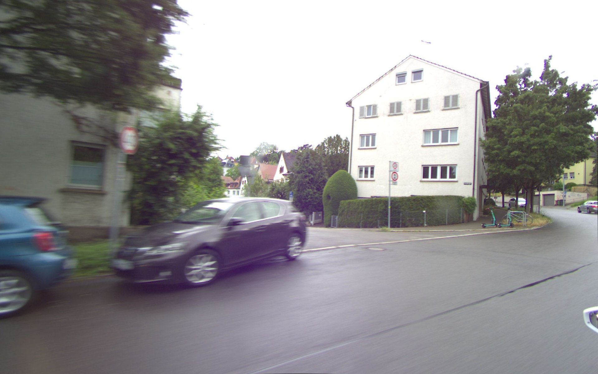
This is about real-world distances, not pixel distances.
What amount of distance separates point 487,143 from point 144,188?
23.0m

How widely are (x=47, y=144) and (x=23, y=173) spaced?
0.97m

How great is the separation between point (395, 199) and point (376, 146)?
873 centimetres

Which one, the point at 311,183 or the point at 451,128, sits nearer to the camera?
the point at 451,128

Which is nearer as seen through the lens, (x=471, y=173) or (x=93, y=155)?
(x=93, y=155)

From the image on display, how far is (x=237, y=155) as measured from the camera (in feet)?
59.2

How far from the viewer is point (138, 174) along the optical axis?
11.3 metres

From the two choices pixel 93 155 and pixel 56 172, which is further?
pixel 93 155

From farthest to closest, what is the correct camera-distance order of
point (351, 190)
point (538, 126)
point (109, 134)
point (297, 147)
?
point (297, 147) → point (351, 190) → point (538, 126) → point (109, 134)

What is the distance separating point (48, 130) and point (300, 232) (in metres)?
7.96

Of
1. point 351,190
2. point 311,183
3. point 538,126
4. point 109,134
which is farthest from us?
point 311,183

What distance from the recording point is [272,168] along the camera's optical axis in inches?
3086

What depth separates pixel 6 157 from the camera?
334 inches

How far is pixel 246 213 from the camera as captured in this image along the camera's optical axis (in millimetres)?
6698

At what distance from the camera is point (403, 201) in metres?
21.2

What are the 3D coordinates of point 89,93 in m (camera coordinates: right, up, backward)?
(-4.22, 1.82, -6.10)

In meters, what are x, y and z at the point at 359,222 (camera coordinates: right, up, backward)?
(4.44, -2.44, -23.22)

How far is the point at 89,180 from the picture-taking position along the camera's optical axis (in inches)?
378

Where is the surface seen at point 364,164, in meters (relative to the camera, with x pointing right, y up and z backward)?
(6.07, 2.30, -29.53)

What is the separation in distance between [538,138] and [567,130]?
180 cm

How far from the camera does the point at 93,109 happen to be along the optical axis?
953cm

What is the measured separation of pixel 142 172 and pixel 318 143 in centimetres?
3305

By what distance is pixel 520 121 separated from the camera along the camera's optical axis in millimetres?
21247
